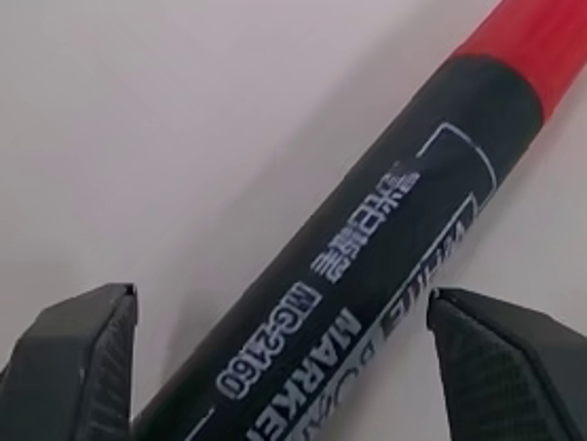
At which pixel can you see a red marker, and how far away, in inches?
column 381, row 300, 4 in
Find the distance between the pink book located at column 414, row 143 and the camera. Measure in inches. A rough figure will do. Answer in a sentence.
This photo doesn't show any pink book.
